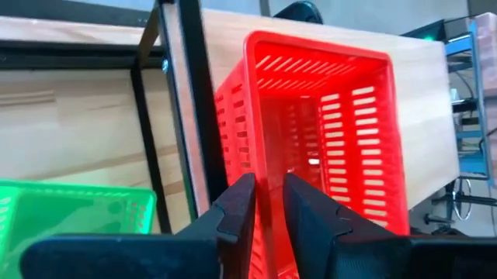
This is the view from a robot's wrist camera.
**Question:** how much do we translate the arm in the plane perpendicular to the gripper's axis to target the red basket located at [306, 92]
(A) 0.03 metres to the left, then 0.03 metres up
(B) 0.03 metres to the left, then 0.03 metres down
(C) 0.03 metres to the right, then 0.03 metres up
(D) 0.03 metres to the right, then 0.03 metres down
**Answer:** C

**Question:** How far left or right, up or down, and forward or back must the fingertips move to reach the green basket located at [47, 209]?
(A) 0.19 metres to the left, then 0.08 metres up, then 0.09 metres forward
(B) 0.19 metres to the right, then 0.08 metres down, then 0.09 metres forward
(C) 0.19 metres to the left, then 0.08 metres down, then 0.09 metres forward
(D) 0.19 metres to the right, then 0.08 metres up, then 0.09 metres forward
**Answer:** C

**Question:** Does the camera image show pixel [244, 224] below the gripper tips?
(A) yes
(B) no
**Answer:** A

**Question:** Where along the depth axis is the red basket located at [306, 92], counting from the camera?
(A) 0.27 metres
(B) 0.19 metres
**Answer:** B

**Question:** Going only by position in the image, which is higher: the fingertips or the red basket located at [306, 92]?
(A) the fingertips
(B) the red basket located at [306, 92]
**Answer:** B

